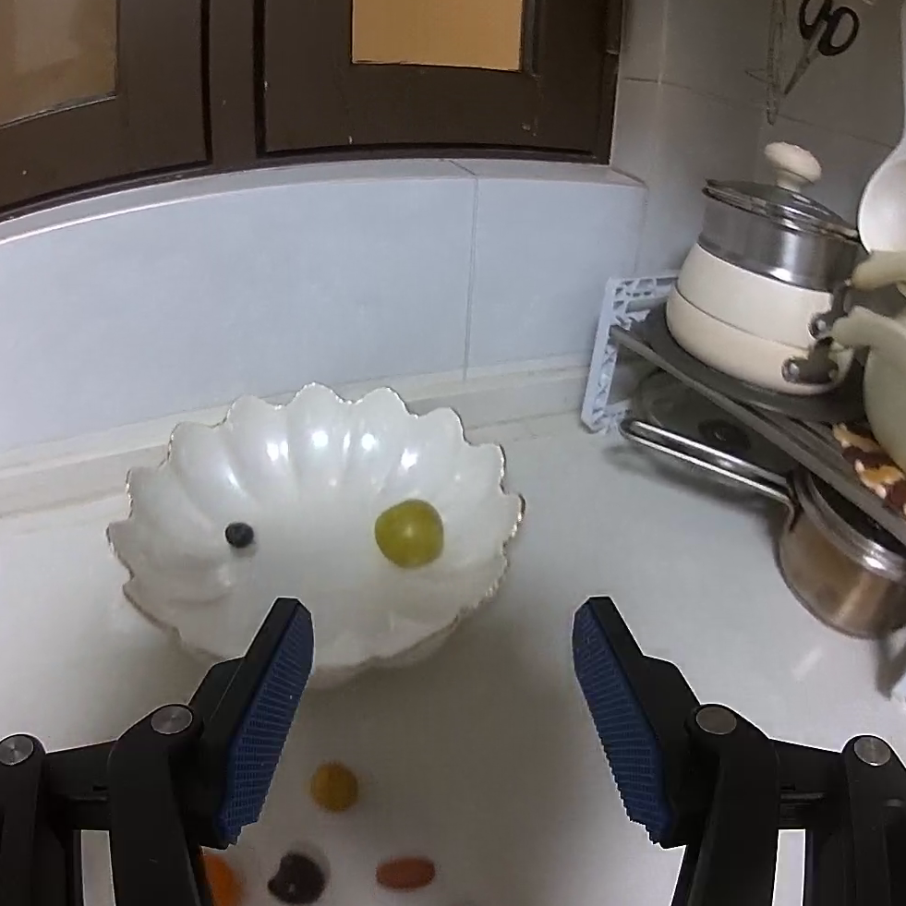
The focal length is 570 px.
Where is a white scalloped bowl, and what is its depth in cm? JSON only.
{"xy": [313, 467], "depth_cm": 47.8}
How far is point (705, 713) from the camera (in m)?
0.073
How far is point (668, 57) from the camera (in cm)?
41.8
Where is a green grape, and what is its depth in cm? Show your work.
Pixel: (411, 530)
Opposite edges: (395, 504), (425, 565)
Size in pixels = √((425 − 395)² + (565 − 504)²) = 68 px
Actual size ≈ 4.7 cm
Depth = focal length × actual size / size in pixels = 570 × 4.7 / 68 = 39.4 cm
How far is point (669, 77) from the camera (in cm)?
43.0
